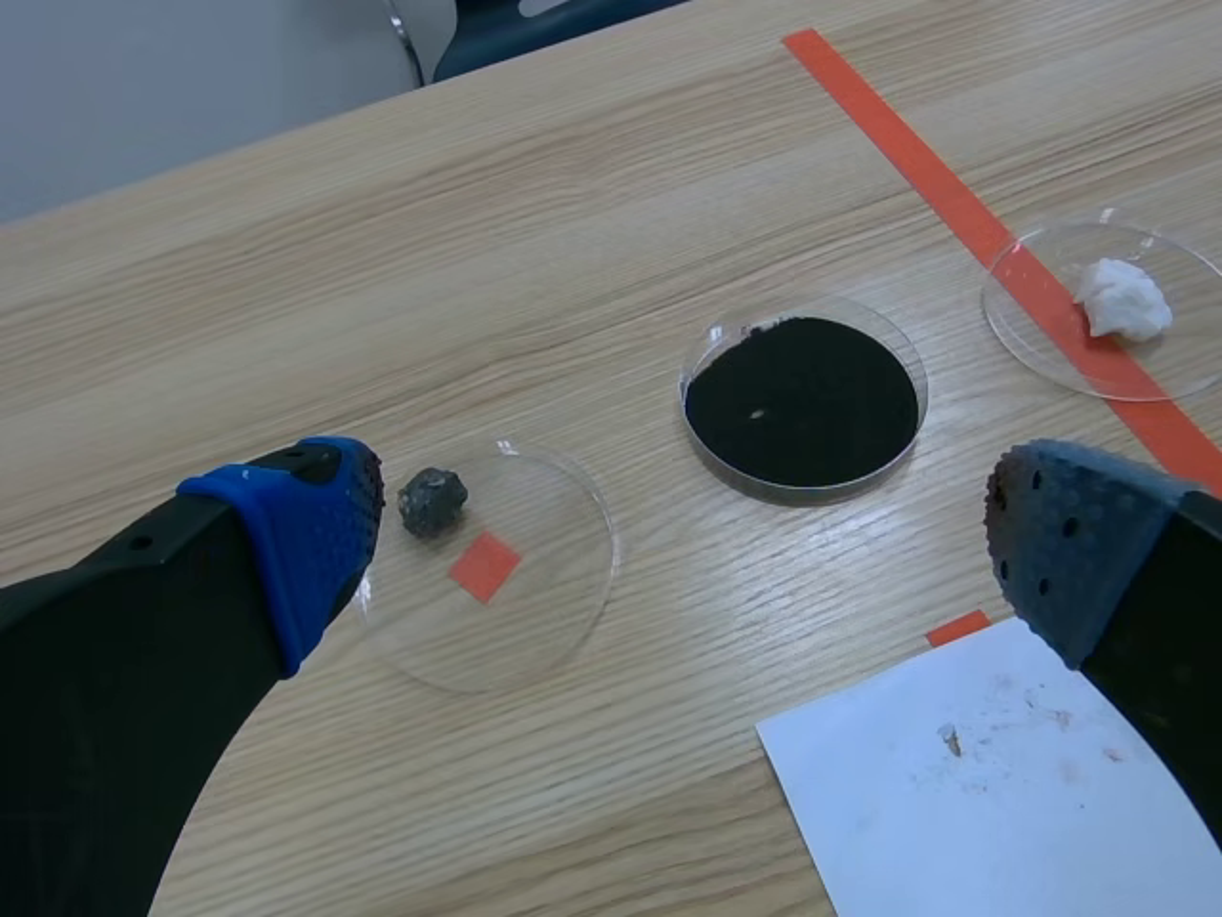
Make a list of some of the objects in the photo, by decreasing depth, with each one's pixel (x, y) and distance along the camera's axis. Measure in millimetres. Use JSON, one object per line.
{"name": "clear petri dish", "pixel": [732, 329], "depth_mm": 302}
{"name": "black powder", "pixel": [804, 402], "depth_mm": 277}
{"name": "white cotton ball", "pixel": [1116, 297], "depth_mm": 271}
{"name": "clear petri dish", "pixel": [1182, 362], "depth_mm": 269}
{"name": "clear petri dish", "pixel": [497, 600], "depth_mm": 254}
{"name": "dark gray rock", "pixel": [430, 503], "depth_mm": 254}
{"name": "white paper sheet", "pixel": [980, 774], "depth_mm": 208}

